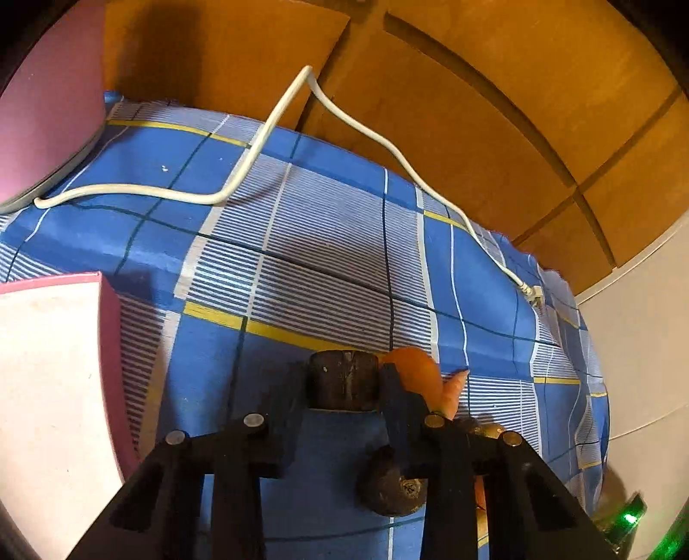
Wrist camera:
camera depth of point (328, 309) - 16.0 centimetres
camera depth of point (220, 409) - 10.8 centimetres
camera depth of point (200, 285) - 12.7 centimetres
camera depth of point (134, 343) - 9.8 centimetres
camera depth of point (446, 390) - 16.3 centimetres
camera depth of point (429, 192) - 25.9 centimetres
